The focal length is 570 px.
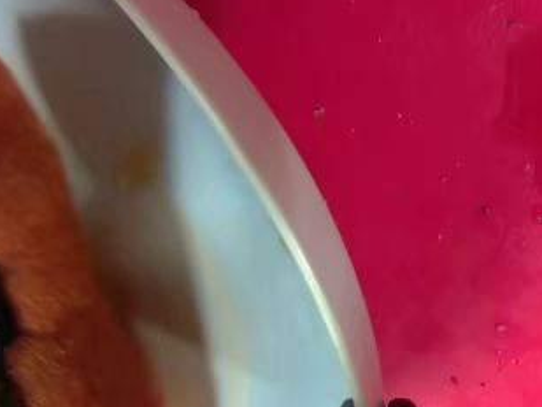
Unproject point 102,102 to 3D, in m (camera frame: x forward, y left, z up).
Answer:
(0.110, 0.029, 0.018)

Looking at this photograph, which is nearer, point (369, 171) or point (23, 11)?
point (23, 11)

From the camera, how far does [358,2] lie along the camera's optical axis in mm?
116

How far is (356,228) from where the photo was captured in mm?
135

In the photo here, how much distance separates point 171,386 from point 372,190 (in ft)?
0.209

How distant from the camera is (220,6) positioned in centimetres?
12.7

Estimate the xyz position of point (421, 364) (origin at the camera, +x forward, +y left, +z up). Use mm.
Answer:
(142, -39, -42)

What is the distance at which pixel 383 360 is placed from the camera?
5.76 inches

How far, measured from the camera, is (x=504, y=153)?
0.115 metres

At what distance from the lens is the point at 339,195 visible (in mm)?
133

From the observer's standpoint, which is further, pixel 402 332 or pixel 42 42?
pixel 402 332

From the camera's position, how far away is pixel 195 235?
113mm

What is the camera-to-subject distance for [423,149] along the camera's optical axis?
0.121 metres

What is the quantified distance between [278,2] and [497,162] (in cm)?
5.7

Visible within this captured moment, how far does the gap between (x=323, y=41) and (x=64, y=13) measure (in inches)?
1.91

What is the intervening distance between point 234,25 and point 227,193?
4.3 centimetres

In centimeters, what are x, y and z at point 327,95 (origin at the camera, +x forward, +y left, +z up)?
(12.5, -1.3, 2.4)

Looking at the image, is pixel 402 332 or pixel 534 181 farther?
pixel 402 332

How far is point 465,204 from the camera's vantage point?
12.2 centimetres

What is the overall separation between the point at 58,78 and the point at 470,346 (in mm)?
108

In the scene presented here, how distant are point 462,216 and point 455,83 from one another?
30mm
